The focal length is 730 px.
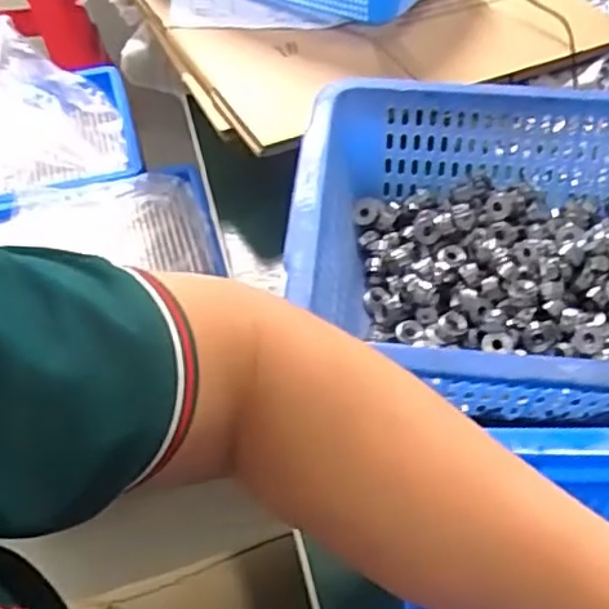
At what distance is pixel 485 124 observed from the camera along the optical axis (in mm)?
556

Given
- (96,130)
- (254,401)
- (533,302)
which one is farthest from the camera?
(96,130)

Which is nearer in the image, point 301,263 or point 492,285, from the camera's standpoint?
point 301,263

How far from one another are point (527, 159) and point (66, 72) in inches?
38.24

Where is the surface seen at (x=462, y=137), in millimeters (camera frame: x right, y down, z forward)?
(125, -132, 564)

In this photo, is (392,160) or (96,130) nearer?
(392,160)

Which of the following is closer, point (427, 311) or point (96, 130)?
point (427, 311)

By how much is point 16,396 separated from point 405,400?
0.478 feet

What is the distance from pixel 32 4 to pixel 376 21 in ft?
4.644

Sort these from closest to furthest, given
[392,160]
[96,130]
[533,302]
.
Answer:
[533,302] → [392,160] → [96,130]

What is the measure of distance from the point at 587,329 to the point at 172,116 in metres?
1.261

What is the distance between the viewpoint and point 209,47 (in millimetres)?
677

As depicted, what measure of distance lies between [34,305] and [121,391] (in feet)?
0.134

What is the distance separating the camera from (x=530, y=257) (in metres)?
0.511

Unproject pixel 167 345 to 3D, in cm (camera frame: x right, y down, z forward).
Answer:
(-5.0, 1.5, 27.3)

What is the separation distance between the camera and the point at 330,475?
28.0 centimetres

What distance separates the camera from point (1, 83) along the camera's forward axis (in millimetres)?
1205

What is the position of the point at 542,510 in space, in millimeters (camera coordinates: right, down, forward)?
(90, 77, 270)

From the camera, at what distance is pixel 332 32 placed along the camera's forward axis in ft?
2.220

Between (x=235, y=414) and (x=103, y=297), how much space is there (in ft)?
0.225

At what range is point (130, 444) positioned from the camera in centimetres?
26.2

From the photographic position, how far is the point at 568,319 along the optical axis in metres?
0.479

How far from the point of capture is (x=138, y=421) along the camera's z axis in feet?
0.850
